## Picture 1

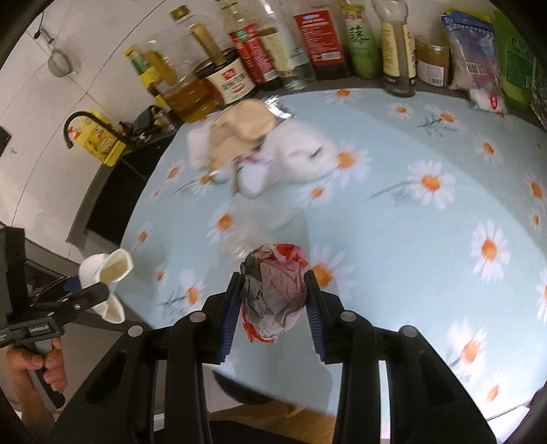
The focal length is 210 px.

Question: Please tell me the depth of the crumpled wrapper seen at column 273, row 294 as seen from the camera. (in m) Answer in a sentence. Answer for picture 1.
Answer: From the lens, the crumpled wrapper seen at column 273, row 294 is about 0.098 metres away.

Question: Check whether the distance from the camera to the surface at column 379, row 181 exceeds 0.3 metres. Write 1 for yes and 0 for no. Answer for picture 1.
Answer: 0

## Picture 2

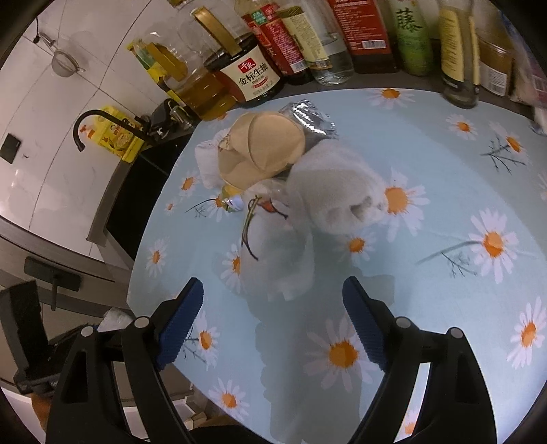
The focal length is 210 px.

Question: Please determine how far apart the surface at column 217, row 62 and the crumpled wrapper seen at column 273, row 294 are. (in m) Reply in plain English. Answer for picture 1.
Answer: Straight-line distance, the surface at column 217, row 62 to the crumpled wrapper seen at column 273, row 294: 0.392 metres.

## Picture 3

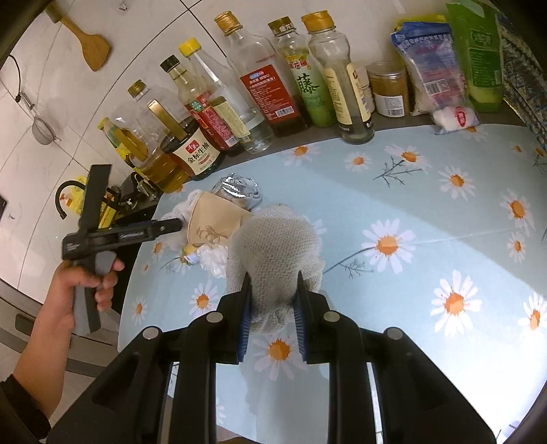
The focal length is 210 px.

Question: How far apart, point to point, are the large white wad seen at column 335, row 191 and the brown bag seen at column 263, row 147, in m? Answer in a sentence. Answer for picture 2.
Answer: The brown bag seen at column 263, row 147 lies at a distance from the large white wad seen at column 335, row 191 of about 0.063 metres.

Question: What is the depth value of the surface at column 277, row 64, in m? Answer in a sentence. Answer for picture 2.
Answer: The range from the camera to the surface at column 277, row 64 is 0.261 metres.

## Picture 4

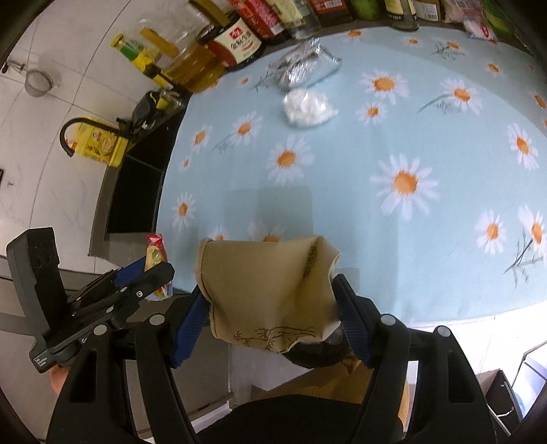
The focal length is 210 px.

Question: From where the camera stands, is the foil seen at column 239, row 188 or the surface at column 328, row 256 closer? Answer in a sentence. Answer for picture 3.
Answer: Of the two, the foil seen at column 239, row 188 and the surface at column 328, row 256, the one nearest the camera is the surface at column 328, row 256.

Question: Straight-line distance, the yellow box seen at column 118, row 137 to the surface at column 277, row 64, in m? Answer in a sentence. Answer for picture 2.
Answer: The yellow box seen at column 118, row 137 and the surface at column 277, row 64 sit about 0.642 metres from each other.

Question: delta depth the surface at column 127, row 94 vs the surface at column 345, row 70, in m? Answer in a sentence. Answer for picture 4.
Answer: The camera's distance to the surface at column 127, row 94 is greater than its distance to the surface at column 345, row 70 by 0.255 metres.

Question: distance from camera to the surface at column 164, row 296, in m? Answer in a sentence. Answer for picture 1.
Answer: Measured from the camera, the surface at column 164, row 296 is 0.251 metres away.

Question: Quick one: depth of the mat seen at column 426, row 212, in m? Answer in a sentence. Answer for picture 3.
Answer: Along the camera's viewing axis, the mat seen at column 426, row 212 is 0.188 metres out.

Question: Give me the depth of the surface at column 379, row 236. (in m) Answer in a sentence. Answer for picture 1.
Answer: The scene depth at the surface at column 379, row 236 is 0.178 metres.

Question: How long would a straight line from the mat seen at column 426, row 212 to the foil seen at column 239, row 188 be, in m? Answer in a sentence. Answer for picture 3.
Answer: The foil seen at column 239, row 188 lies at a distance from the mat seen at column 426, row 212 of about 0.239 metres.

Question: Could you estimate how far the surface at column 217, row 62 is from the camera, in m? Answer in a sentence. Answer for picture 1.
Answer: The depth of the surface at column 217, row 62 is 0.285 metres.

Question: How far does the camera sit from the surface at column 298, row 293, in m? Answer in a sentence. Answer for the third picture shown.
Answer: The distance between the lens and the surface at column 298, row 293 is 0.095 metres.

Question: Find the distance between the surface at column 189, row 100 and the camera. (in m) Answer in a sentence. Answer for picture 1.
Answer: The distance from the camera to the surface at column 189, row 100 is 0.387 metres.

